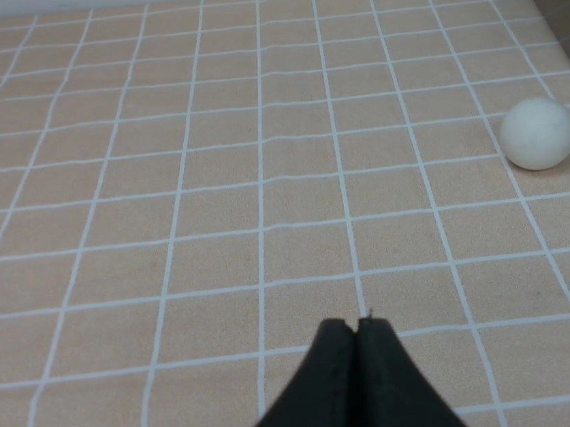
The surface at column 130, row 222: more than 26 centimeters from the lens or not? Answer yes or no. yes
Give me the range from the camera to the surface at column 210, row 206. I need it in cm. 35.1
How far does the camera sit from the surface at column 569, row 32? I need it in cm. 40.1
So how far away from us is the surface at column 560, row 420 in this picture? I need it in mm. 237
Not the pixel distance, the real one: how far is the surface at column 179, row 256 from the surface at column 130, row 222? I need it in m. 0.042
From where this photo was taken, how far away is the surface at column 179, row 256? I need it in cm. 32.5
